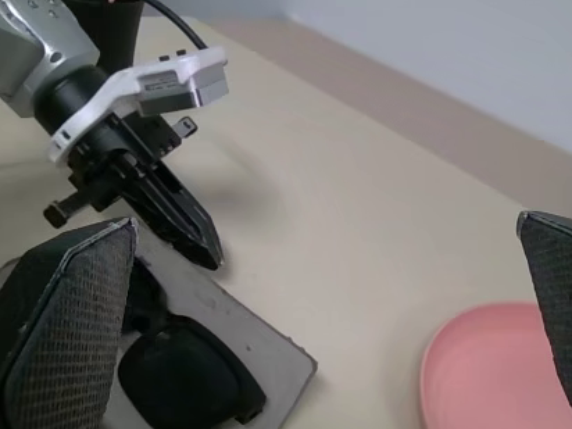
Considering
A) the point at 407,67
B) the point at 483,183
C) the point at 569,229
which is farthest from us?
the point at 407,67

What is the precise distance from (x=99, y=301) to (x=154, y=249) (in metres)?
0.262

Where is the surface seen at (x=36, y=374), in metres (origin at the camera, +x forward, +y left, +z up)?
(0.062, 0.029, -0.018)

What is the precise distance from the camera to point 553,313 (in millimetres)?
90

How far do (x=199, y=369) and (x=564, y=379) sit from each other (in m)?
0.207

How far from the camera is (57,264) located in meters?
0.072

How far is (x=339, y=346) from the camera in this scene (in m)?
0.327

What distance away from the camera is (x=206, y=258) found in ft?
1.096

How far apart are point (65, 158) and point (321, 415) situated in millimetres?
204

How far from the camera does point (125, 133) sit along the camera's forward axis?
1.025ft

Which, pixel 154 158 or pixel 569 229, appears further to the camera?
pixel 154 158

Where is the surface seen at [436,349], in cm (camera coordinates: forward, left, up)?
(32.4, -8.8, -7.9)

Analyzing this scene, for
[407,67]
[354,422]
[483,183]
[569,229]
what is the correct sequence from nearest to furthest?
[569,229] → [354,422] → [483,183] → [407,67]

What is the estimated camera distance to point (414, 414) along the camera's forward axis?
0.974 ft

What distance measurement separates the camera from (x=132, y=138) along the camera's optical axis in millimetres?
315

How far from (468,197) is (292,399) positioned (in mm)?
313

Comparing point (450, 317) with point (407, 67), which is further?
point (407, 67)

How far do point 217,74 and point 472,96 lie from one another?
0.514 m

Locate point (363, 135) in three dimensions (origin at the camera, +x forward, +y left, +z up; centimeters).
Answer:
(60.7, -8.5, 8.8)

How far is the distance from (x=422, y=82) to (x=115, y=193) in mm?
574

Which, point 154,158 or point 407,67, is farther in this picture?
point 407,67

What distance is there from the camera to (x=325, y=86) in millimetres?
713

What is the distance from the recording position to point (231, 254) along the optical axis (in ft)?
1.234
